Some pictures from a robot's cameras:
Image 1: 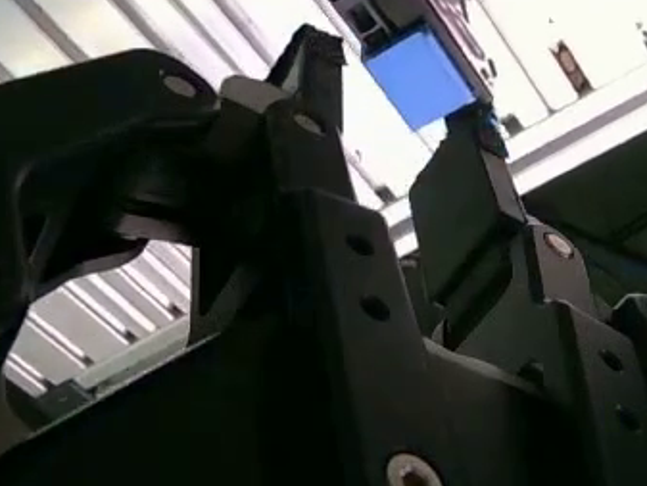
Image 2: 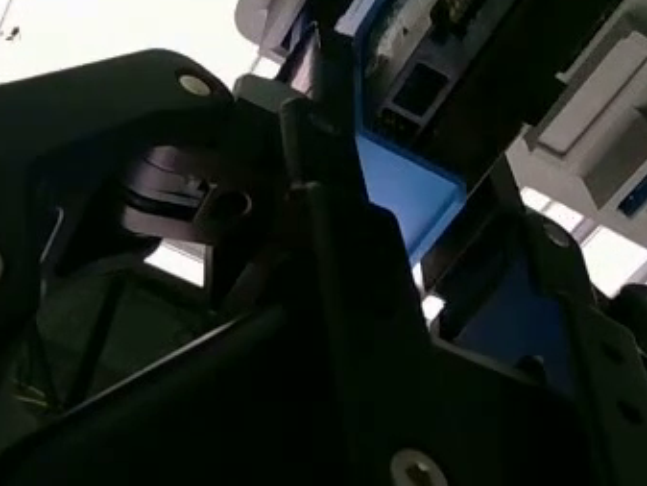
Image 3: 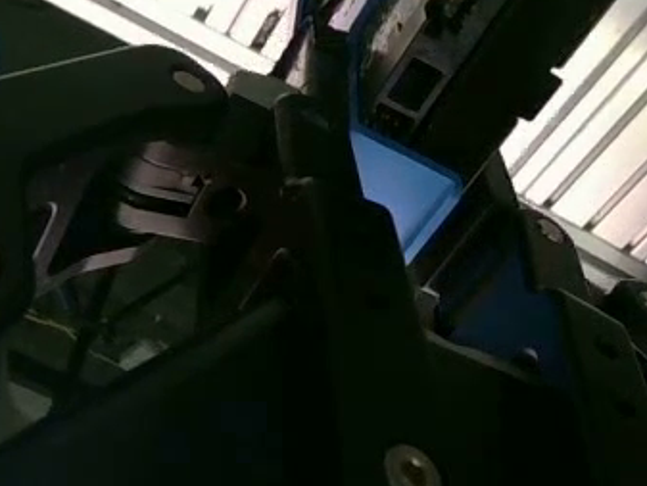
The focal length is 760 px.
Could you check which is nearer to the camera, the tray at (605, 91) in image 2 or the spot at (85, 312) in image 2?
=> The tray at (605, 91) in image 2
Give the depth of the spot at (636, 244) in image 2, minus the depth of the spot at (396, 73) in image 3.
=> 202 millimeters
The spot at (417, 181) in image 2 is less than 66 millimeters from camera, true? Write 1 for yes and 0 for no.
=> 0
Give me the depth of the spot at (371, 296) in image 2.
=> 86 millimeters
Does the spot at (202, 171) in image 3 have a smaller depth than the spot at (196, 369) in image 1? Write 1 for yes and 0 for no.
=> 0
